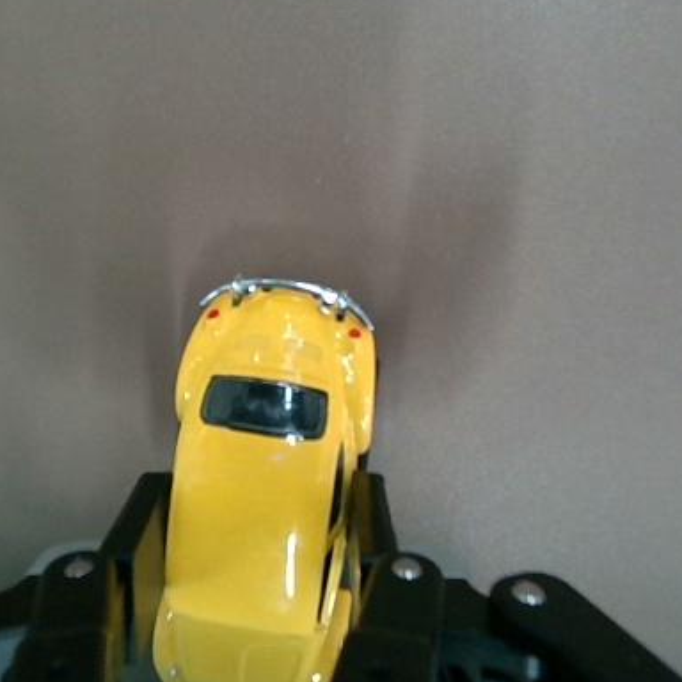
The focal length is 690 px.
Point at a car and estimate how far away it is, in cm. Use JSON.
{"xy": [276, 384], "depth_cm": 14.5}
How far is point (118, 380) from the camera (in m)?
0.173
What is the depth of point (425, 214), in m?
0.160
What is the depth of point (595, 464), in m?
0.165
